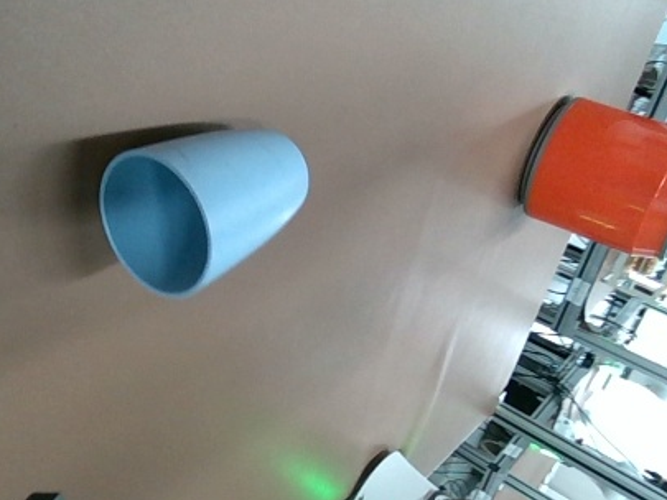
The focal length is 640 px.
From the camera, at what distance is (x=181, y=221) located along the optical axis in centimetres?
35.9

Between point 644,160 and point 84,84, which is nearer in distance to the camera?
point 84,84

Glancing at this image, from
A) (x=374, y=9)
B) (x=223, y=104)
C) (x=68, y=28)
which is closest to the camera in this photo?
(x=68, y=28)

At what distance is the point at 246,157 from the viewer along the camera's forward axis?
33.9 cm

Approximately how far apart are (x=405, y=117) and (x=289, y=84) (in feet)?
0.574

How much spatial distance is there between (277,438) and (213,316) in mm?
220

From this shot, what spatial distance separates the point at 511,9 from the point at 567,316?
5.072 feet

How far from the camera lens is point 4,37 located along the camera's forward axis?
258 millimetres

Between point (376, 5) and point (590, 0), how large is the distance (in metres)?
0.496

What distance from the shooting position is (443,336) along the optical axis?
3.080 ft

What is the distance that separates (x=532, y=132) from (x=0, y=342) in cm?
74.0

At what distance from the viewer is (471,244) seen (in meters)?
0.868

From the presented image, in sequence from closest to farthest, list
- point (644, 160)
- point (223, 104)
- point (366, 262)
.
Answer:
point (223, 104) → point (366, 262) → point (644, 160)

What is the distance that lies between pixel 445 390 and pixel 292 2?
0.814m

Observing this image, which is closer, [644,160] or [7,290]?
[7,290]

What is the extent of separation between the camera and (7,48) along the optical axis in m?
0.262

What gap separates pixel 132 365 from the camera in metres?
0.403

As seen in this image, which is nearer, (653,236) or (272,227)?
(272,227)

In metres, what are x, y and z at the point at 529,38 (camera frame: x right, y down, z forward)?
(0.214, -0.231, 0.730)

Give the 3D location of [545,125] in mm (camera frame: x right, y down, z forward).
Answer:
(286, -167, 894)

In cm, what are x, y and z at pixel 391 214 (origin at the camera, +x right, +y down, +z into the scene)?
(5.5, -3.3, 62.4)

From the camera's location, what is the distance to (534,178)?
2.951 feet

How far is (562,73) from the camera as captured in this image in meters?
0.876
